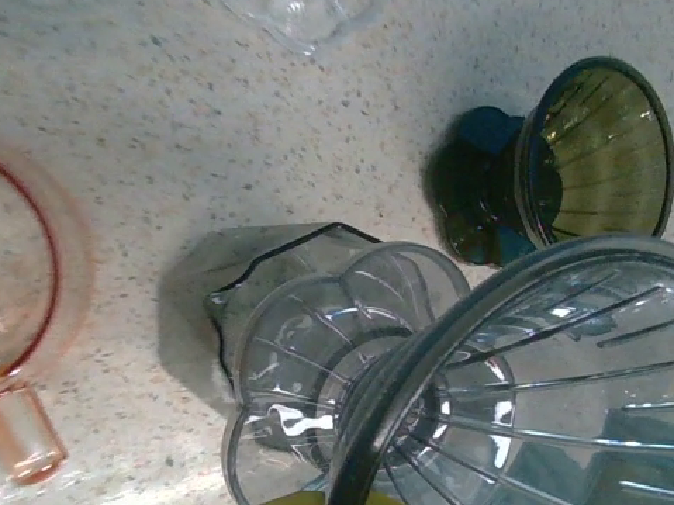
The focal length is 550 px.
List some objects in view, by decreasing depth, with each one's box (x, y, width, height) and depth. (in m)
- dark green coffee dripper: [425, 58, 249, 208]; 0.301 m
- clear glass object: [191, 224, 188, 154]; 0.269 m

